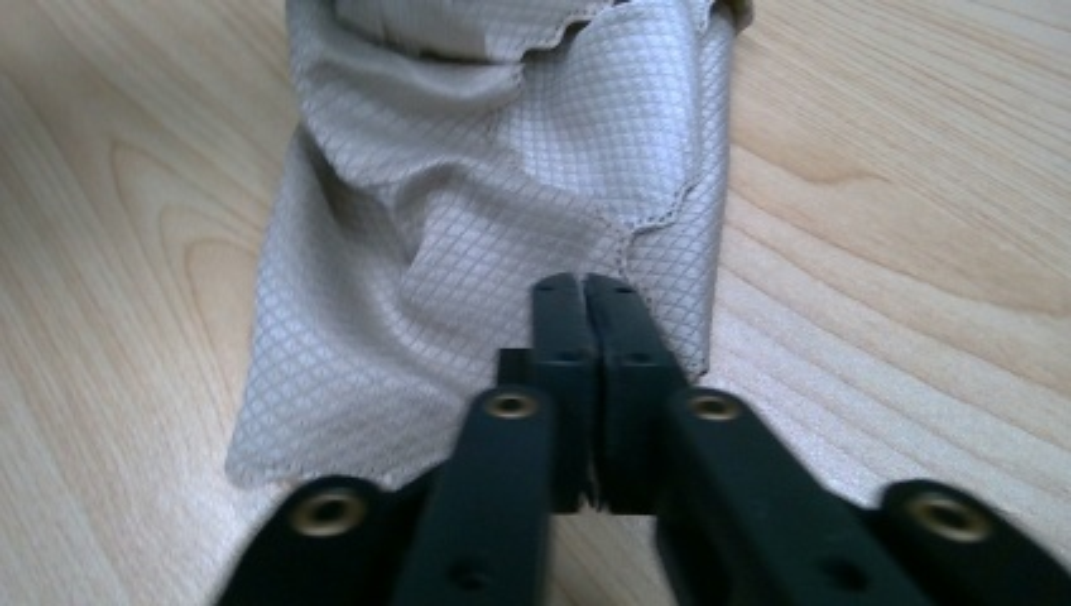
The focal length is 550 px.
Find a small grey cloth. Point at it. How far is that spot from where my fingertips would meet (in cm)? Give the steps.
Where the fingertips would meet: at (578, 334), depth ≈ 11.2 cm
Small grey cloth: at (506, 157), depth ≈ 11.7 cm
Forward = object depth − fingertip depth = 11.7 − 11.2 = 0.5 cm
Right of the fingertips ≈ -1.5 cm
Down from the fingertips ≈ -3.7 cm
Distance = √(forward² + right² + down²) = √(0.5² + (-1.5)² + (-3.7)²) = 4.0 cm
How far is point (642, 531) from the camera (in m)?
0.099
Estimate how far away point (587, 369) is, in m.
0.068
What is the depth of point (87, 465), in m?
0.109
